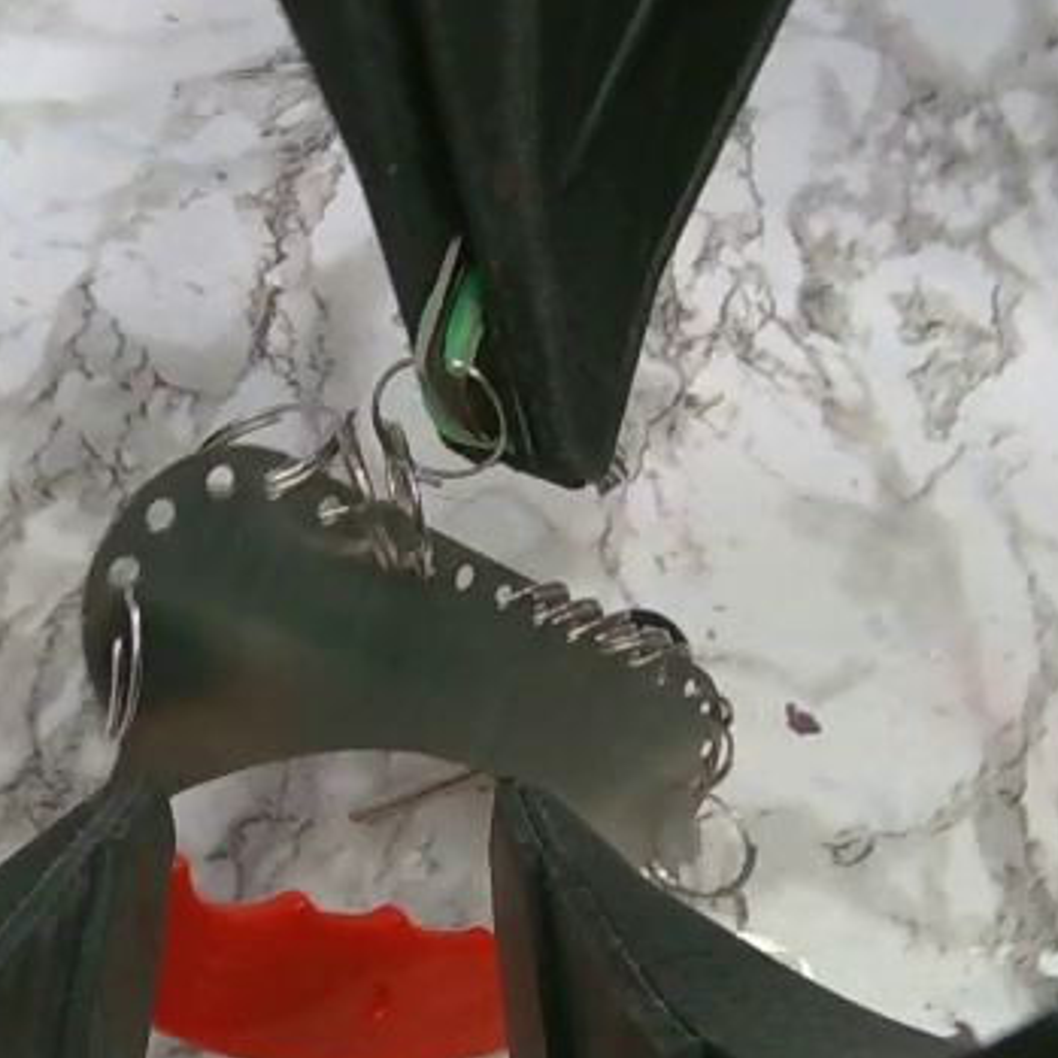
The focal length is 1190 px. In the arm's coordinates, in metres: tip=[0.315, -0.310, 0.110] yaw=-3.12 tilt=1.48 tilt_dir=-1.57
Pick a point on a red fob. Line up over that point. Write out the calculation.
Red fob: at (328, 989)
Where the gripper would land: (294, 939)
Error right in the picture ≈ 0.007 m
Error up in the picture ≈ -0.003 m
Picture right, in the arm's axes = (cos(yaw), sin(yaw)) = (cos(-3.12), sin(-3.12)) = (-1.000, -0.022)
Picture up, in the arm's axes = (-sin(yaw), cos(yaw)) = (0.022, -1.000)
Move = error right × picture right + error up × picture up = 0.007 × (-1.000, -0.022) + (-0.003) × (0.022, -1.000) = (-0.007, 0.003) m
New position = tip + move = (0.315, -0.310) + (-0.007, 0.003) = (0.308, -0.307) m
Length of the move = √((-0.007)² + 0.003²) = 0.008 m
Lined up to begin with (within 0.02 m)? 0.008 < 0.02, so yes
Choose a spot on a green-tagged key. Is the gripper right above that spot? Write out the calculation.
Green-tagged key: at (456, 334)
Where the gripper would land: (294, 939)
Error right in the picture ≈ 0.010 m
Error up in the picture ≈ 0.049 m
Picture right, in the arm's axes = (cos(yaw), sin(yaw)) = (cos(-3.12), sin(-3.12)) = (-1.000, -0.022)
Picture up, in the arm's axes = (-sin(yaw), cos(yaw)) = (0.022, -1.000)
Move = error right × picture right + error up × picture up = 0.010 × (-1.000, -0.022) + 0.049 × (0.022, -1.000) = (-0.009, -0.049) m
New position = tip + move = (0.315, -0.310) + (-0.009, -0.049) = (0.306, -0.359) m
Length of the move = √((-0.009)² + (-0.049)²) = 0.050 m
Lined up (within 0.02 m)? 0.050 ≥ 0.02, so no
